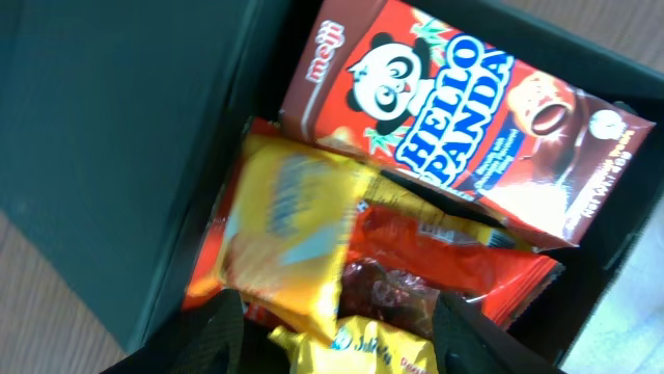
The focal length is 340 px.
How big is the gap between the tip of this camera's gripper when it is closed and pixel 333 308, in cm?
3.8

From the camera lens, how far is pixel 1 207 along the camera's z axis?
207 mm

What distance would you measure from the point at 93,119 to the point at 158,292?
0.089m

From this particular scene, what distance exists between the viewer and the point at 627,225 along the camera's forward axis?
0.432 ft

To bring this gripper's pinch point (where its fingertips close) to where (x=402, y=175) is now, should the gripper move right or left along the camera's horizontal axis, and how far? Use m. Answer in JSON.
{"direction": "right", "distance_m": 0.028}

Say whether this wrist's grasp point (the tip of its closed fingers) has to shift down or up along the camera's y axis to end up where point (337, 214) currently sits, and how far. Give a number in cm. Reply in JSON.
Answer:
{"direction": "up", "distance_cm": 2.3}

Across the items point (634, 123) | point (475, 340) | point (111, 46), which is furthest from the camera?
point (111, 46)

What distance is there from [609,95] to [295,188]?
0.132 metres

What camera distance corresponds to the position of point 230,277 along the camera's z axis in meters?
0.137

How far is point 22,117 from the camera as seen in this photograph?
194mm

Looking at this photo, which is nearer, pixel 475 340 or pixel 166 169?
pixel 475 340

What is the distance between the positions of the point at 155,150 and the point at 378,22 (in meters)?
0.105

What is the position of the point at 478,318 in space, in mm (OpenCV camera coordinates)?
(32, 29, 74)

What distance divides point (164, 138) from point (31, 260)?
0.186 metres

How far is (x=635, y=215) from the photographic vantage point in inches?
5.11

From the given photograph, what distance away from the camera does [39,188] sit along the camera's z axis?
0.614 ft

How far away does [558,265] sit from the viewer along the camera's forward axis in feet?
0.486

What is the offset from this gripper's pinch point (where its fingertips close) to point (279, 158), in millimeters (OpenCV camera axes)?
(-21, -45, 39)

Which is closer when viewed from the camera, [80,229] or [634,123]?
[634,123]

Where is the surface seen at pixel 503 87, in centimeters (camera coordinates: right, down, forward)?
(6.4, -3.8, 12.7)

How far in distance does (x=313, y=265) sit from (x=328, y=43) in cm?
8.5

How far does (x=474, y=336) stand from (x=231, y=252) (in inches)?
3.93

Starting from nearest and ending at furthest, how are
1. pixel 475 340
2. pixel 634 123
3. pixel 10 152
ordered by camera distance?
pixel 475 340, pixel 634 123, pixel 10 152

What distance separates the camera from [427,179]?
5.24 inches

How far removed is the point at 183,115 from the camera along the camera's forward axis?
0.440 feet

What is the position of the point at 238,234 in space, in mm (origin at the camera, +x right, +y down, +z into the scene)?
(-40, 19, 138)
